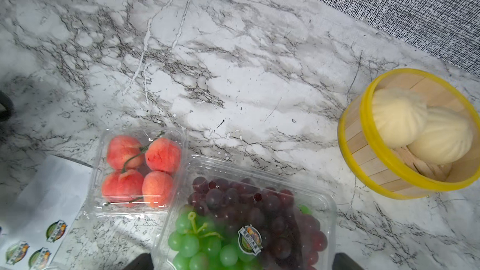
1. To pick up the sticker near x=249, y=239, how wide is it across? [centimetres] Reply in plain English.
Around 2.1 cm across.
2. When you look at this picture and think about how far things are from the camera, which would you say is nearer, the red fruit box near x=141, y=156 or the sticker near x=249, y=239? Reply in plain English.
It's the sticker.
